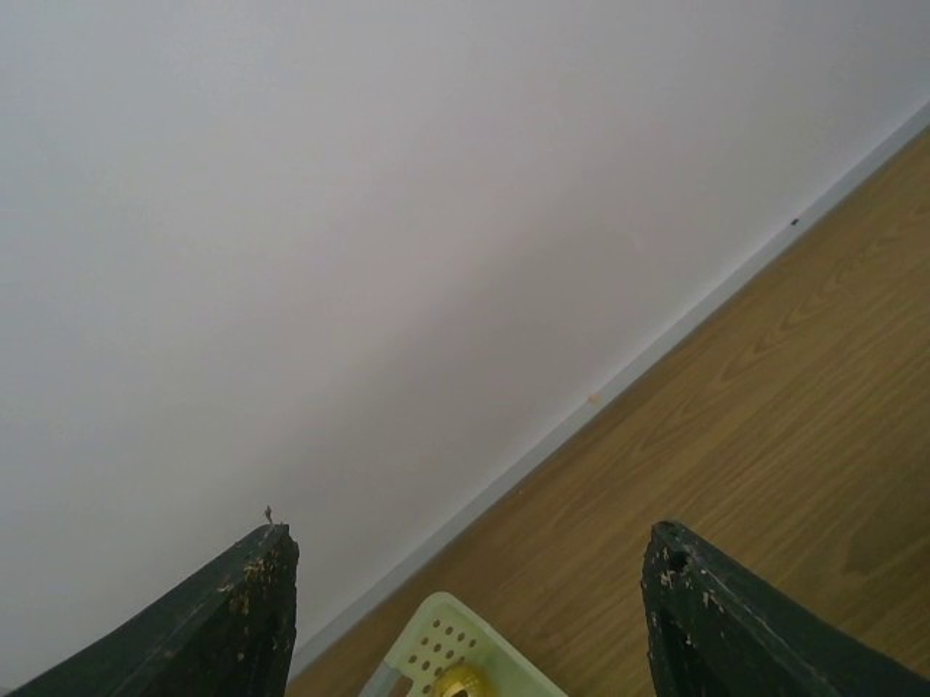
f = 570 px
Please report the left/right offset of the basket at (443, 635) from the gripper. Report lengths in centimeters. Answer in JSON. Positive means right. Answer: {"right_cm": -1.5}
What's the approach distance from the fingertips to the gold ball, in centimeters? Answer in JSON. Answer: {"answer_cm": 20.4}
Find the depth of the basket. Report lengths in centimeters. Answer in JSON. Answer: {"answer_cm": 42.4}
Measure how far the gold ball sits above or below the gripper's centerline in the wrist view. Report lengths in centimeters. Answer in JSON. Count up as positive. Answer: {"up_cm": -32.3}
